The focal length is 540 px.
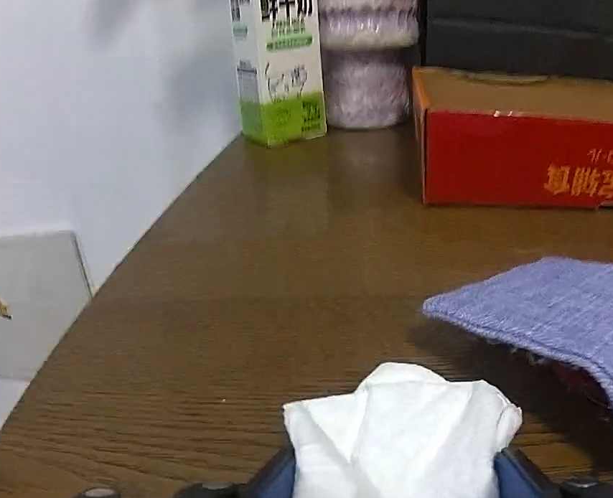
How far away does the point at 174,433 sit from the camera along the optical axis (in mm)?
205

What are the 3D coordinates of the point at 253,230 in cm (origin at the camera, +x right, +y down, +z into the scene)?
(-3.7, -1.3, 37.3)

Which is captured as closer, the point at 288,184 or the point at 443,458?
the point at 443,458

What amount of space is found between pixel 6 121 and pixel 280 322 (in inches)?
30.30

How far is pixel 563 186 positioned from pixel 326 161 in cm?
22.3

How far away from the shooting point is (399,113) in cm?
59.6

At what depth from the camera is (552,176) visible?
353 millimetres

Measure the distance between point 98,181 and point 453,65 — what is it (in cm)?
56.3

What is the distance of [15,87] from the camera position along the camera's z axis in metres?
0.76

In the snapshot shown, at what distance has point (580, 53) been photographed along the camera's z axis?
1.682 ft

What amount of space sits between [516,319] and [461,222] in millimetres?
178

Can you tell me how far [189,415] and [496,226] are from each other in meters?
0.24

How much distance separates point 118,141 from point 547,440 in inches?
29.62

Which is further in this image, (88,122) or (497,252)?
(88,122)

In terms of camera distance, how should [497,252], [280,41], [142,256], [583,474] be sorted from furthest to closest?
[280,41]
[142,256]
[497,252]
[583,474]

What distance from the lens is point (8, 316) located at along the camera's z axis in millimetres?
962

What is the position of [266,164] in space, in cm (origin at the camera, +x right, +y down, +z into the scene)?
(-3.9, -8.0, 50.7)

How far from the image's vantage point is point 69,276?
2.939 feet

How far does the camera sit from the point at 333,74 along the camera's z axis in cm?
58.8

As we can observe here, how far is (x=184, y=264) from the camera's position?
0.34m

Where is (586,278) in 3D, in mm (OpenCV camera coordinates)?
(120, 10, 209)

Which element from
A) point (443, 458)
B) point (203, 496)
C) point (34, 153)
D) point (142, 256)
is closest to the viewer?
point (203, 496)
